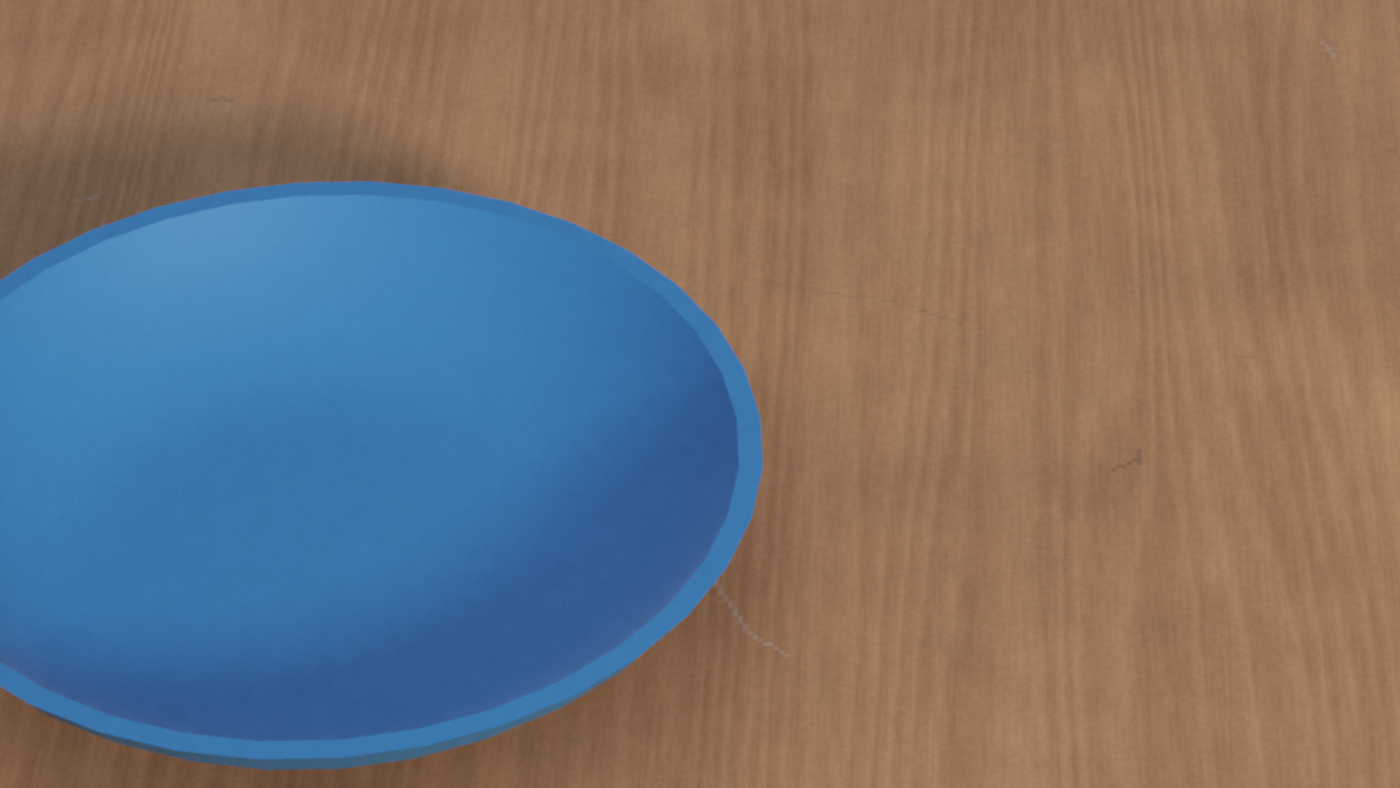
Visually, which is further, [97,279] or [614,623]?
[97,279]

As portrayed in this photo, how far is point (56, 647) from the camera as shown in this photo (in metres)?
0.564

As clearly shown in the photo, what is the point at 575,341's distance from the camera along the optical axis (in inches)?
23.70

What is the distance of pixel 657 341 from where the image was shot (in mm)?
594

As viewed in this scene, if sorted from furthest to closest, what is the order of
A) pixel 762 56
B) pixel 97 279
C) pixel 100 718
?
1. pixel 762 56
2. pixel 97 279
3. pixel 100 718

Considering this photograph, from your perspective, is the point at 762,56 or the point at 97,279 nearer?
the point at 97,279

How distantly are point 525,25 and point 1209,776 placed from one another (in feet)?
0.597

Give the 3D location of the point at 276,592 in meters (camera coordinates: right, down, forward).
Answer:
(-0.053, 0.025, 0.576)

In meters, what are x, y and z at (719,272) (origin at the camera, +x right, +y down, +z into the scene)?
(0.003, -0.017, 0.633)

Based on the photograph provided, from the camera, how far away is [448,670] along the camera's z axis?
56.5 cm

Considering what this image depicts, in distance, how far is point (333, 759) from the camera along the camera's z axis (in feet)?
1.737

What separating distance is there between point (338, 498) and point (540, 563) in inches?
1.15

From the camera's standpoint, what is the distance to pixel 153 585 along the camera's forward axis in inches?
22.71

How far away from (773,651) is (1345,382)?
9.4 cm

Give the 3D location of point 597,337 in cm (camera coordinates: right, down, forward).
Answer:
(-1.3, -0.7, 60.0)

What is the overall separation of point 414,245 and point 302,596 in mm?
59

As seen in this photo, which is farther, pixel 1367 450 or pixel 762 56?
pixel 762 56

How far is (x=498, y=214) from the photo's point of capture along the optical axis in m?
0.608

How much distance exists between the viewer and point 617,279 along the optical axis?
0.600m

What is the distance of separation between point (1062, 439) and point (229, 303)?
0.112 m

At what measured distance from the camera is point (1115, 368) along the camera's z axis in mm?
617

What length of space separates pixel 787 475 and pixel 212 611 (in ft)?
0.259

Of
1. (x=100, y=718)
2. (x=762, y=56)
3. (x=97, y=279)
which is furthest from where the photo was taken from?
(x=762, y=56)
